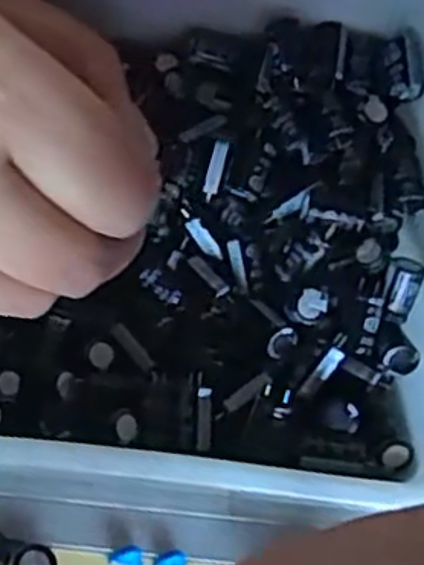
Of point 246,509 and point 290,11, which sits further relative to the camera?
point 290,11

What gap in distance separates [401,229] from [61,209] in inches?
4.49

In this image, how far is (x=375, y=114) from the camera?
0.27m

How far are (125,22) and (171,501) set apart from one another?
14.5 cm

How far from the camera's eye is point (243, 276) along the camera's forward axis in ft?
0.86

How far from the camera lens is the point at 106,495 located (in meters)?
0.22

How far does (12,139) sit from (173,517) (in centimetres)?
10.0

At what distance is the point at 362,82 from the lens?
27.0cm

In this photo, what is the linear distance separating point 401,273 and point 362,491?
0.209 ft

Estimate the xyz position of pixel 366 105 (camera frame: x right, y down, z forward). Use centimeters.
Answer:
(4.4, -5.1, 26.8)

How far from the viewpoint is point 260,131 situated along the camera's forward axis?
272mm

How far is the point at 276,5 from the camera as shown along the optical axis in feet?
0.86

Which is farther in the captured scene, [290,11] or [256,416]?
[290,11]

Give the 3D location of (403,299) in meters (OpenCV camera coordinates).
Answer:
(0.053, 0.005, 0.258)

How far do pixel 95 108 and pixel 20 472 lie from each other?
3.64 inches

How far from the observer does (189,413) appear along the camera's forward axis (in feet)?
0.78

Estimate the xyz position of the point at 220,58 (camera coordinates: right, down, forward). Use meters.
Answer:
(0.002, -0.069, 0.277)

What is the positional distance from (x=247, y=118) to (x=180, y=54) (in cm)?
3.3

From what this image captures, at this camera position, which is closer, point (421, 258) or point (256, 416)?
point (256, 416)

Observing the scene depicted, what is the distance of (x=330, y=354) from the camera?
24.7 centimetres

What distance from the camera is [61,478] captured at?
0.720ft
